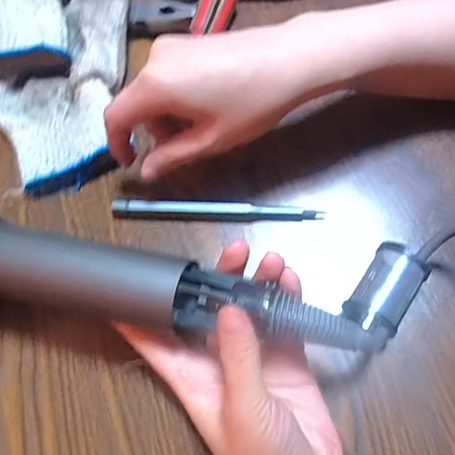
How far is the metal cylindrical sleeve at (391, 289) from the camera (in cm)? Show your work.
Edges: (411, 252), (363, 329)
Actual span parallel to the image plane ≈ 5.3 cm
Span in pixels = √((411 - 363)² + (329 - 252)²) = 91 px
Focal length ≈ 460 px
Depth = focal length × actual span / span in pixels = 460 × 5.3 / 91 = 26.8 cm
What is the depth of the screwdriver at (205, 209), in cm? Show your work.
Edges: (111, 207), (325, 216)
Actual span parallel to the image plane ≈ 14.0 cm
Span in pixels = √((325 - 111)² + (216 - 207)²) = 214 px
Depth = focal length × actual span / span in pixels = 460 × 14.0 / 214 = 30.1 cm
